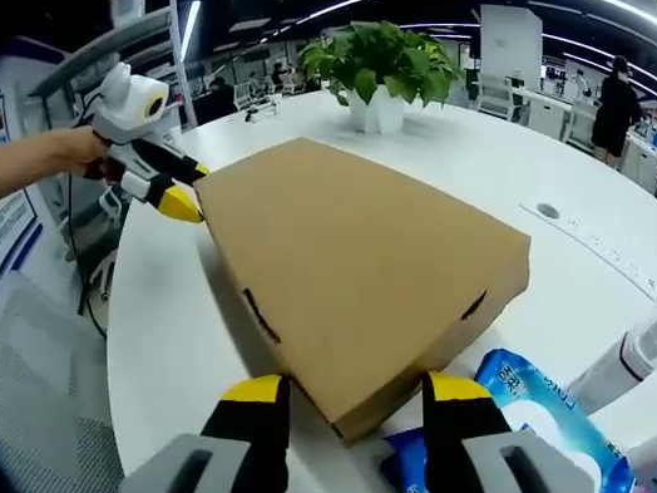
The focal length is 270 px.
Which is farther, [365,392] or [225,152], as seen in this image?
[225,152]

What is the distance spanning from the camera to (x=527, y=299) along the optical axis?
19.5 cm

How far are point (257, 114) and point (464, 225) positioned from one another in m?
1.083

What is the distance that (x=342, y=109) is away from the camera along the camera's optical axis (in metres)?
0.914

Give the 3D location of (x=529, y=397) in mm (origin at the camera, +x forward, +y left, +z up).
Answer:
(103, -118, -89)

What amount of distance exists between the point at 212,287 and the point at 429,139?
1.769ft

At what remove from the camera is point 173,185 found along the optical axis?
0.719 feet

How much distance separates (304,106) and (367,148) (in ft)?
2.555

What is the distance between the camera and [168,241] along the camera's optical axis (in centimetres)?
36.1

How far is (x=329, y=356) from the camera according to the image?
97 millimetres

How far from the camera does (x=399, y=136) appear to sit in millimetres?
581

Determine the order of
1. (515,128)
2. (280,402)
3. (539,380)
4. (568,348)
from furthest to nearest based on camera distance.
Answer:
(515,128), (568,348), (539,380), (280,402)

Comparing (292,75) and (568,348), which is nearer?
(568,348)

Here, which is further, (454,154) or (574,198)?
(454,154)

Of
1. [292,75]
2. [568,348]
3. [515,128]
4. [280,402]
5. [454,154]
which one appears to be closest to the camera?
[280,402]

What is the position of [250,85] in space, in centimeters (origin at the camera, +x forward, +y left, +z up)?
(497.1, 183.2, 360.2)

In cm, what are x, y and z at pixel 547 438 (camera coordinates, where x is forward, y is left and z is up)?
(7.9, -12.1, -10.8)

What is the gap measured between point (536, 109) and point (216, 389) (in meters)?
3.206

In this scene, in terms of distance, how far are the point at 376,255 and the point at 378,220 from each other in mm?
34

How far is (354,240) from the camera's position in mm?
152

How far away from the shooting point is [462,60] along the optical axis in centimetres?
401.9

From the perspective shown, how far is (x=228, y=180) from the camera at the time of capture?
0.260m

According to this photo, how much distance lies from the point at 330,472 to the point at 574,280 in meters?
0.303
